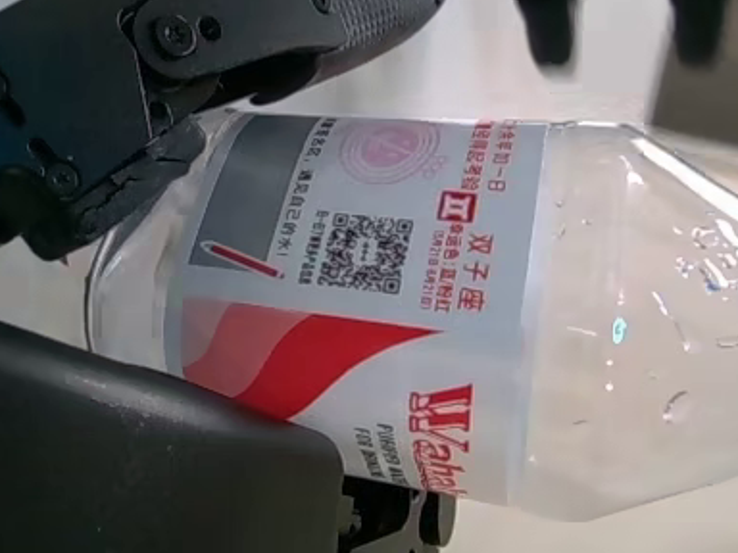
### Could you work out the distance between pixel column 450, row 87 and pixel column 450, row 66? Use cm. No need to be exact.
I'd say 1 cm.

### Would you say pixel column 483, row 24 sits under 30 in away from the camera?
Yes.

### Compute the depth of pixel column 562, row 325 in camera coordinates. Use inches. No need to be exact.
3 in or so.

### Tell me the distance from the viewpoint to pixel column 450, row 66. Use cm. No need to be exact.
Roughly 30 cm.

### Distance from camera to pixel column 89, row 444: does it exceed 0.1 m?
No.

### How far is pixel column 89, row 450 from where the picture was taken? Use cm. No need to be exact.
Roughly 6 cm.

